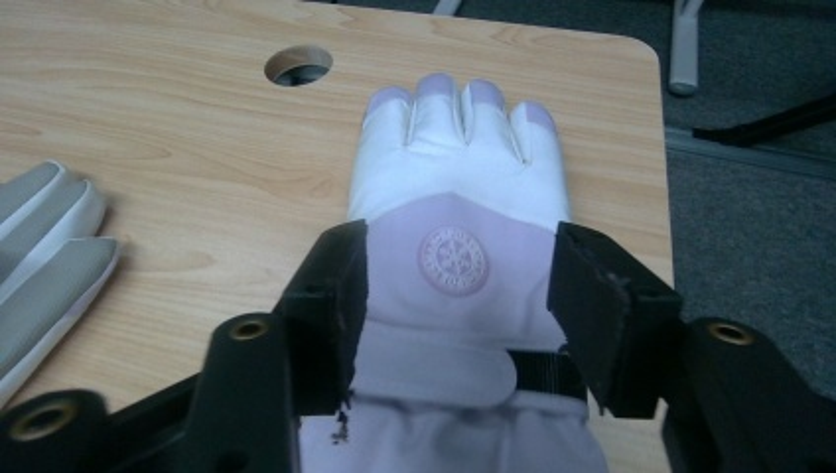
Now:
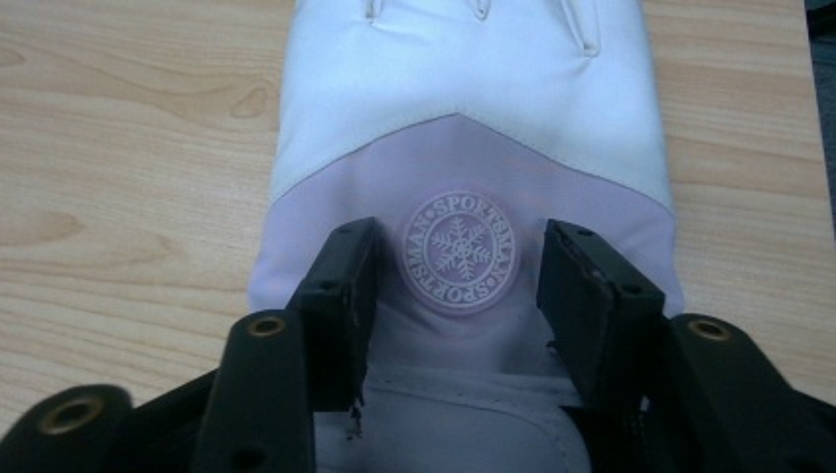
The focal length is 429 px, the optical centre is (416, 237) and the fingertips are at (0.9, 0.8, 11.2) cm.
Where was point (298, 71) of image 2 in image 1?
[364, 172]
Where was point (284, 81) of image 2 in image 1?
[354, 177]
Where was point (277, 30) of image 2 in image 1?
[339, 143]
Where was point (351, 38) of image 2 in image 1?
[394, 156]
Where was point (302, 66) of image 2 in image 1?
[366, 169]
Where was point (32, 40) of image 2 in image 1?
[175, 142]
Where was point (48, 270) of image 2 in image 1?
[194, 287]
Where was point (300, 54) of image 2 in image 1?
[365, 163]
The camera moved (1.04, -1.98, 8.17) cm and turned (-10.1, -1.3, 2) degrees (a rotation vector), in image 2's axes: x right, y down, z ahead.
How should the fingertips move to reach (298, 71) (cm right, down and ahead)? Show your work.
In image 1: (364, 172)
Lens distortion: small
Corrected for the turn = (364, 172) rotated by (10.1, 1.3, -2) degrees = (368, 94)
Disparity in x = 368 - 298 = 70 px
Pixels from centre = 368 - 416 = -48 px
Depth = (focal length * move right - pixels from centre * move ahead) / disparity = (429 * 1.04 - (-48) * 8.17) / 70 = (446.16 - (-392.16)) / 70 = 838.32 / 70 = 12.0 cm
Right of the camera = (x - centre x) * depth / focal length = (298 - 416) * 12.0 / 429 = -3.3 cm
Down from the camera = (y - centre y) * depth / focal length = (71 - 237) * 12.0 / 429 = -4.6 cm
From the fingertips = (right, down, depth) - fingertips = (-3.3, -4.6, 12.0) - (0.9, 0.8, 11.2) = (-4.2, -5.4, 0.8) cm
Is that point where the fingertips would close? no
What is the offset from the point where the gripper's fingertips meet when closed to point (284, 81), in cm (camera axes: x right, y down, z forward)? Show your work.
In image 1: (354, 177)
Lens distortion: small
Corrected for the turn = (354, 177) rotated by (10.1, 1.3, -2) degrees = (358, 100)
Disparity in x = 358 - 284 = 74 px
Pixels from centre = 358 - 416 = -58 px
Depth = (focal length * move right - pixels from centre * move ahead) / disparity = (429 * 1.04 - (-58) * 8.17) / 74 = (446.16 - (-473.86)) / 74 = 920.02 / 74 = 12.4 cm
Right of the camera = (x - centre x) * depth / focal length = (284 - 416) * 12.4 / 429 = -3.8 cm
Down from the camera = (y - centre y) * depth / focal length = (81 - 237) * 12.4 / 429 = -4.5 cm
From the fingertips = (right, down, depth) - fingertips = (-3.8, -4.5, 12.4) - (0.9, 0.8, 11.2) = (-4.7, -5.3, 1.2) cm
Is that point where the fingertips would close? no
